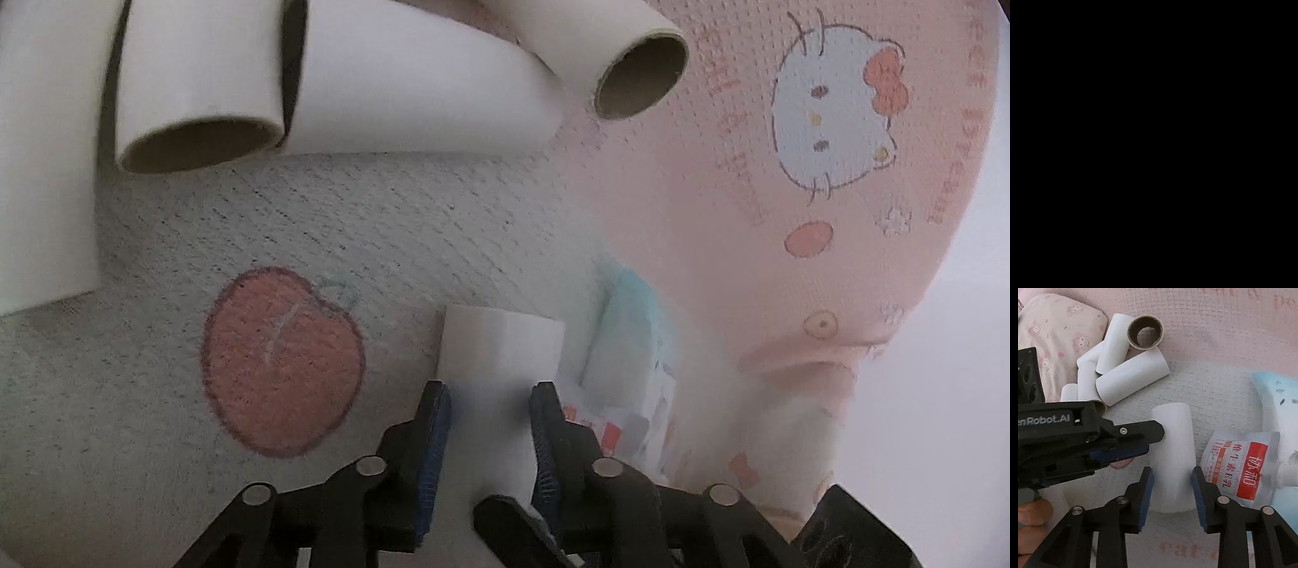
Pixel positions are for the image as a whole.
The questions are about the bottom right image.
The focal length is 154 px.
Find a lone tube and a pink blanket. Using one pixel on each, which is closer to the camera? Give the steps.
Lone tube: pixel (1172, 451), depth ≈ 12.3 cm
Pink blanket: pixel (1220, 337), depth ≈ 19.5 cm
Comparison: 12.3 < 19.5
Closer to the camera: lone tube
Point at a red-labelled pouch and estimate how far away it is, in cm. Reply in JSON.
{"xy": [1240, 466], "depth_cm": 11.7}
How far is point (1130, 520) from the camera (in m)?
0.065
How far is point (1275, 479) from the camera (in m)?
0.096
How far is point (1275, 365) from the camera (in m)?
0.170
